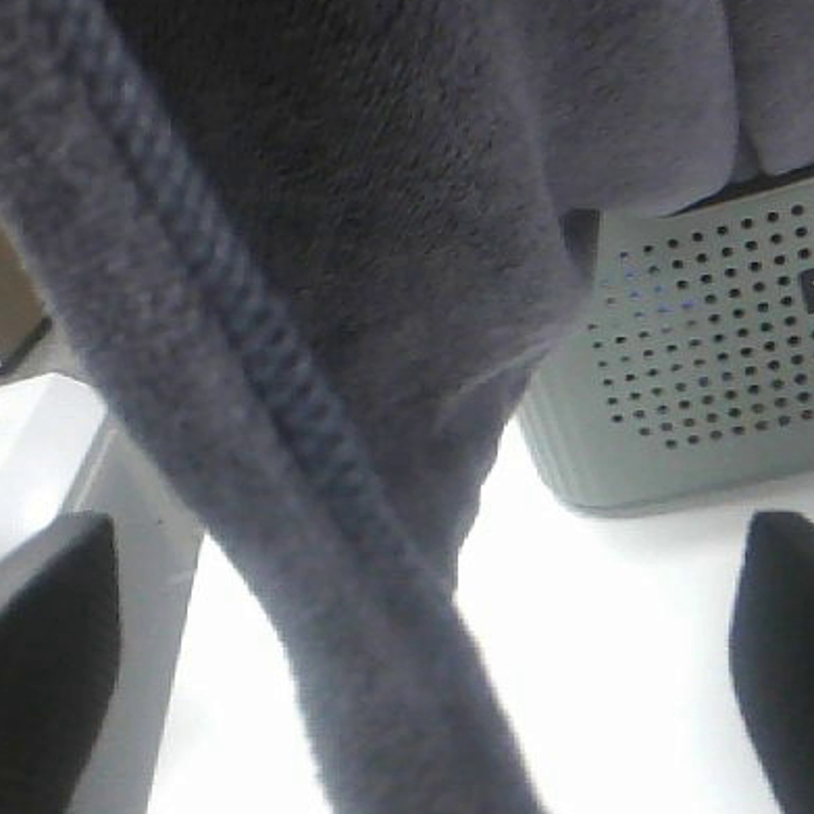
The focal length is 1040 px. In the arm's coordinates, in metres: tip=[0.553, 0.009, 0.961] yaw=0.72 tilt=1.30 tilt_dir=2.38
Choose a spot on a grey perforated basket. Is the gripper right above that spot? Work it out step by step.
Grey perforated basket: pixel (800, 269)
Going straight down, the gripper lands: below the picture
Offset right in the picture ≈ 0.100 m
Offset up in the picture ≈ 0.230 m
Picture right, in the arm's axes = (cos(yaw), sin(yaw)) = (cos(0.72), sin(0.72)) = (0.752, 0.659)
Picture up, in the arm's axes = (-sin(yaw), cos(yaw)) = (-0.659, 0.752)
Move = offset right × picture right + offset up × picture up = 0.100 × (0.752, 0.659) + 0.230 × (-0.659, 0.752) = (-0.076, 0.239) m
Goal = tip + move = (0.553, 0.009) + (-0.076, 0.239) = (0.477, 0.248) m
Distance to move = √((-0.076)² + 0.239²) = 0.251 m
Lined up (within 0.02 m)? 0.251 ≥ 0.02, so no
